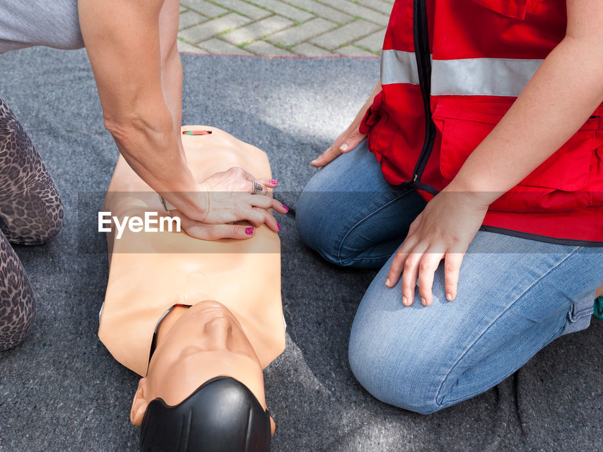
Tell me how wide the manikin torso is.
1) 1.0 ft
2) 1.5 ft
1
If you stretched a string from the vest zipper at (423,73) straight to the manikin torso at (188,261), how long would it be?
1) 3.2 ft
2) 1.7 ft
2
